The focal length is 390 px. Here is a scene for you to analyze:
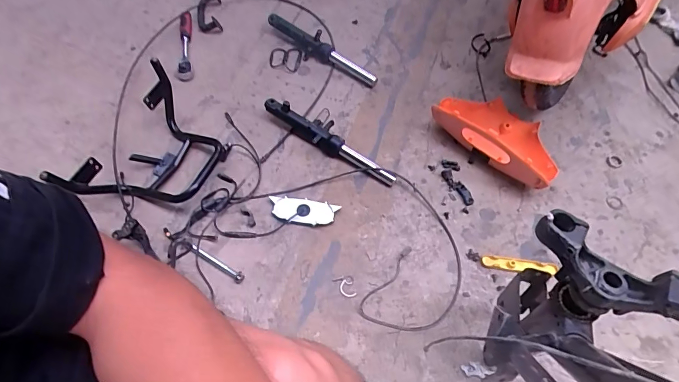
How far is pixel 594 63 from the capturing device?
1142 mm

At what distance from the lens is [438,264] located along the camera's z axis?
815mm

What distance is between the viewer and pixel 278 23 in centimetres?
115.7

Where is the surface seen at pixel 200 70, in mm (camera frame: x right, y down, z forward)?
(-376, -328, 1054)

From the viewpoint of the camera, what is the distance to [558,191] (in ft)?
2.98

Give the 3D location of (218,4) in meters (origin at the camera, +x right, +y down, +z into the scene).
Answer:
(-0.360, -0.553, 1.151)

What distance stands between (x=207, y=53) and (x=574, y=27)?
0.89m

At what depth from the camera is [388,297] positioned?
2.533ft

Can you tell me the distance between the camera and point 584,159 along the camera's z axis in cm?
95.6

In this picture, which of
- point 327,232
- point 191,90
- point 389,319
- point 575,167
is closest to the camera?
point 389,319

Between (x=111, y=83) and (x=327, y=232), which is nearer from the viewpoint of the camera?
(x=327, y=232)

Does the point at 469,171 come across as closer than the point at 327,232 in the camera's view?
No

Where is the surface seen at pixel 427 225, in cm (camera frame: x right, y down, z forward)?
(19.6, 7.7, 86.5)

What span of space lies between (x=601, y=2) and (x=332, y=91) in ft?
2.13

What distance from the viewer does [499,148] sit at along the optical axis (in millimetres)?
904

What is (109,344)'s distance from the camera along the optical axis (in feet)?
0.85

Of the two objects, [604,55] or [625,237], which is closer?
[625,237]

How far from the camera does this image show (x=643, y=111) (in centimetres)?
102.2

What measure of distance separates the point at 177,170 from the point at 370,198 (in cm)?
46.1

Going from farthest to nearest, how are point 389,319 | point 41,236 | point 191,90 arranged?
point 191,90, point 389,319, point 41,236

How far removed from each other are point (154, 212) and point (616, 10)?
3.690 ft

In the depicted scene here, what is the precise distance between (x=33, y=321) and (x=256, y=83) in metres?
0.93

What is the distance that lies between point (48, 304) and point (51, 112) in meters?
0.92
